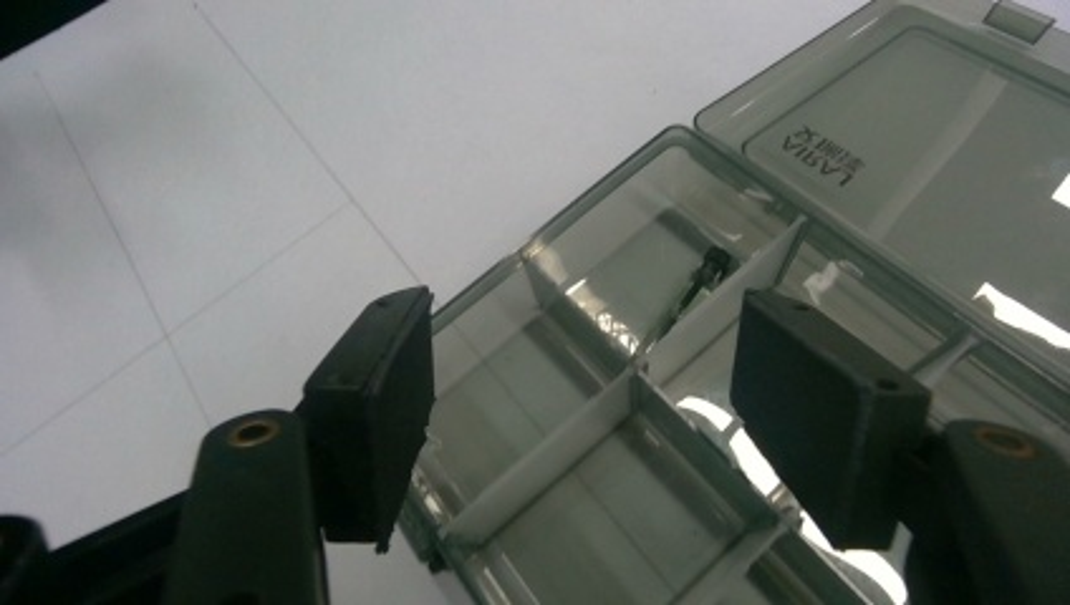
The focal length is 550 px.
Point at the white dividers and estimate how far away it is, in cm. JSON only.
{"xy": [543, 460], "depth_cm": 14.3}
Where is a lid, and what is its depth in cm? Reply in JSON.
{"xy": [937, 139], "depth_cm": 19.6}
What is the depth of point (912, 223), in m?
0.183
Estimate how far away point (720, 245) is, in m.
0.196
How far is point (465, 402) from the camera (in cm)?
18.6
